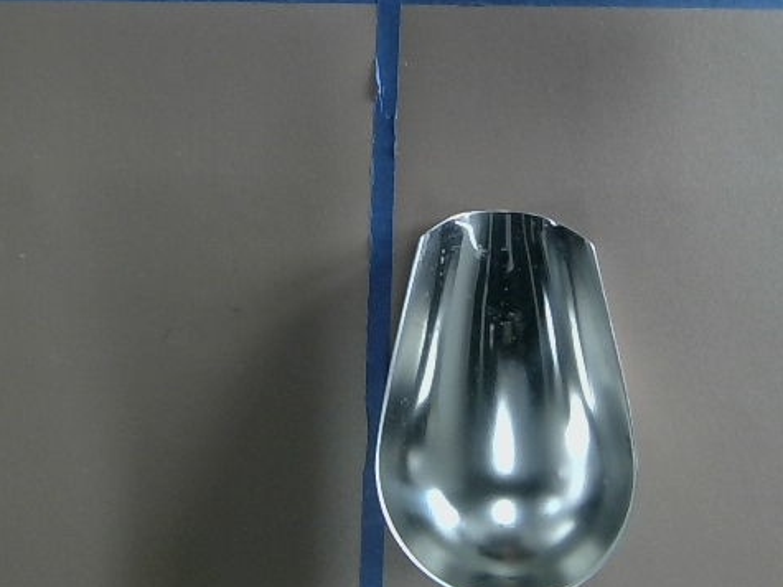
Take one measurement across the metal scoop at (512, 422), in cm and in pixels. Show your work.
True span ≈ 10.1 cm
Edges: (379, 422), (632, 422)
Span in pixels = 632 - 379 = 253 px
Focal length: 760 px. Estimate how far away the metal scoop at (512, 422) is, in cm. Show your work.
Depth = focal length * true span / span in pixels = 760 * 10.1 / 253 = 30.3 cm
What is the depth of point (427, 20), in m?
0.33
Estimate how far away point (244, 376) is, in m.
0.34
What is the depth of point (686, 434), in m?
0.33
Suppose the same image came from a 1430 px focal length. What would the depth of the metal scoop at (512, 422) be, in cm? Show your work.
Depth = focal length * true span / span in pixels = 1430 * 10.1 / 253 = 57.1 cm
